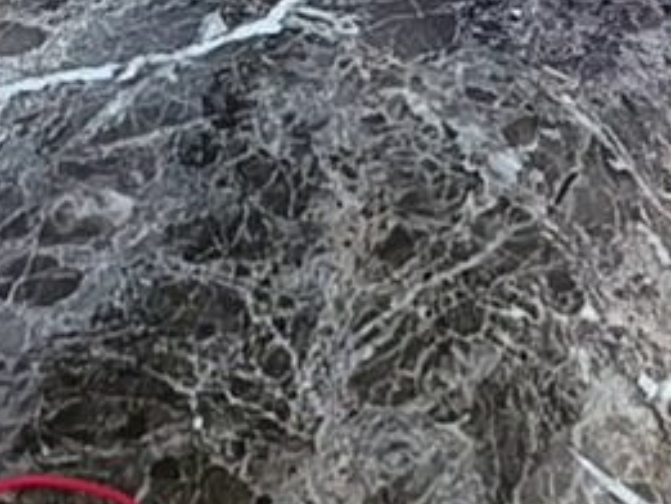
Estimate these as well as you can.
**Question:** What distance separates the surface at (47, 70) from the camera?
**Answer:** 23.3 cm

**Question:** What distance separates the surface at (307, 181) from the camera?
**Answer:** 22.9 cm

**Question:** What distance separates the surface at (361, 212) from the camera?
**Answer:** 22.7 cm

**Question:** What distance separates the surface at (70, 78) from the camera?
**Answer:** 23.3 cm

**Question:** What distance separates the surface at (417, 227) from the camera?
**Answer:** 22.8 cm

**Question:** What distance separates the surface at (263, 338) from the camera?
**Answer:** 19.8 cm

